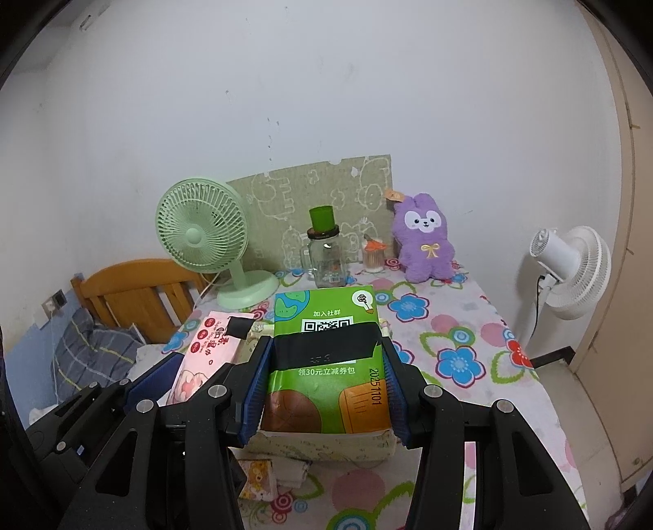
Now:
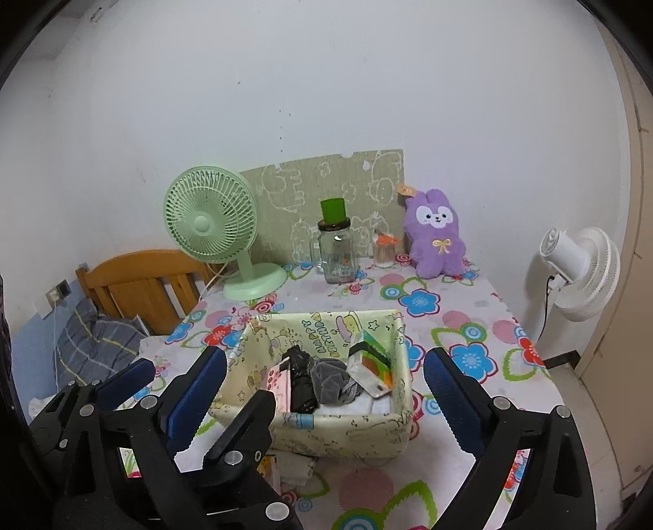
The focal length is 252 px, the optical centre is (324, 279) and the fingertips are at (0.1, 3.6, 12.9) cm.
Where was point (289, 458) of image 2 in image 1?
[284, 462]
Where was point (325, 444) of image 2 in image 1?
[317, 449]
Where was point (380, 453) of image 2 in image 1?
[369, 456]
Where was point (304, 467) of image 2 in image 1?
[298, 470]
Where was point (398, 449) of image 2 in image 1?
[388, 452]
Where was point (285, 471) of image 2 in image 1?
[281, 474]
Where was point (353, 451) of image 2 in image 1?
[344, 455]
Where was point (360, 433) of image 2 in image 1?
[349, 438]
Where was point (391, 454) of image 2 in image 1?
[381, 457]
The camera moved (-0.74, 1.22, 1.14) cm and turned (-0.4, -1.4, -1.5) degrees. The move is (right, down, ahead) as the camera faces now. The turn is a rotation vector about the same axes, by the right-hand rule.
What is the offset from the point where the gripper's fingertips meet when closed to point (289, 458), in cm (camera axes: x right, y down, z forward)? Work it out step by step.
Match in image 1: (284, 462)
Lens distortion: too large to triangulate
Estimated depth: about 22.4 cm
Right of the camera: about -3.9 cm
Down from the camera: about 19.7 cm
From the fingertips = (right, down, depth) - fingertips = (-3.9, 19.7, 22.4) - (0.1, 3.6, 12.9) = (-4.0, 16.1, 9.5) cm
Between the fingers? no
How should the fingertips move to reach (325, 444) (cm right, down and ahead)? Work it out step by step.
Match in image 1: (317, 449)
Lens distortion: too large to triangulate
Estimated depth: about 20.7 cm
Right of the camera: about 0.1 cm
Down from the camera: about 16.1 cm
From the fingertips = (right, down, depth) - fingertips = (0.1, 16.1, 20.7) - (0.1, 3.6, 12.9) = (0.0, 12.5, 7.8) cm
Between the fingers? no
